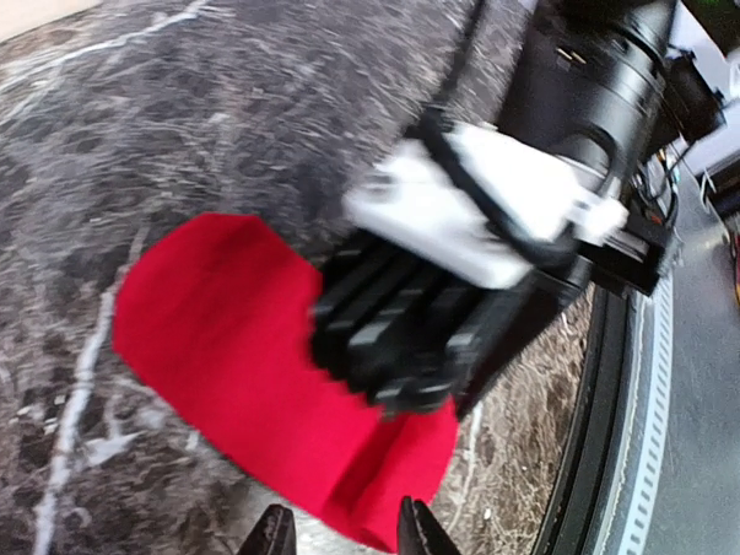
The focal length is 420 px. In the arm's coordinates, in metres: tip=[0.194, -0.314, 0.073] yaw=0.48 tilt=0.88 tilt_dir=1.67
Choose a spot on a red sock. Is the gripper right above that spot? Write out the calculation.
Red sock: at (212, 326)
Going straight down, the gripper lands at: (275, 494)
Offset right in the image ≈ -0.027 m
Offset up in the image ≈ 0.061 m
Image right, in the arm's axes = (cos(yaw), sin(yaw)) = (cos(0.48), sin(0.48)) = (0.887, 0.462)
Image up, in the arm's axes = (-sin(yaw), cos(yaw)) = (-0.462, 0.887)
Move = offset right × image right + offset up × image up = -0.027 × (0.887, 0.462) + 0.061 × (-0.462, 0.887) = (-0.052, 0.042) m
New position = tip + move = (0.194, -0.314) + (-0.052, 0.042) = (0.142, -0.272) m
Distance to move = √((-0.052)² + 0.042²) = 0.067 m
Lined up (within 0.02 m)? 0.067 ≥ 0.02, so no
